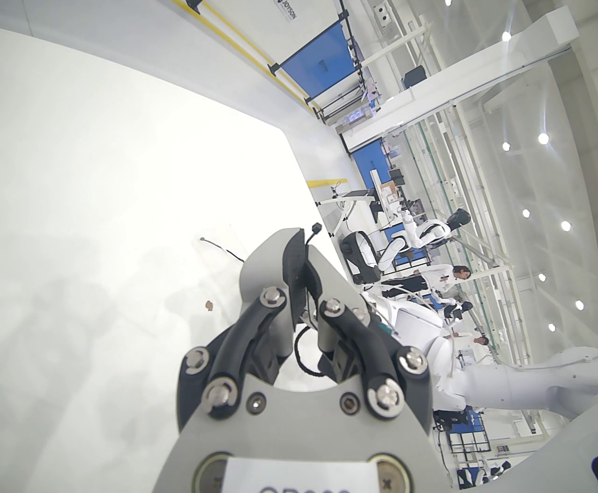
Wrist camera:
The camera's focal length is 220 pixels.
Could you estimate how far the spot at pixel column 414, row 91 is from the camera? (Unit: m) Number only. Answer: 3.74
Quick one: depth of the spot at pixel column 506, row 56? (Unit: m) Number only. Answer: 2.70
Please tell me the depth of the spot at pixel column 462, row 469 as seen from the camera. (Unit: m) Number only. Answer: 3.93
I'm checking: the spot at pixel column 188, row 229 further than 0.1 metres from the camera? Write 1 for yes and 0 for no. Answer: 1
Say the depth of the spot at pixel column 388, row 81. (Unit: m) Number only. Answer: 4.35
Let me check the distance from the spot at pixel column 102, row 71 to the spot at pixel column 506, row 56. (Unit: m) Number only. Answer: 4.58
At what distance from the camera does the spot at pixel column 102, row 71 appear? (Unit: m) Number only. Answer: 0.26
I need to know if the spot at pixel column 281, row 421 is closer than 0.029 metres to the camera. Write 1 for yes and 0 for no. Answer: 0
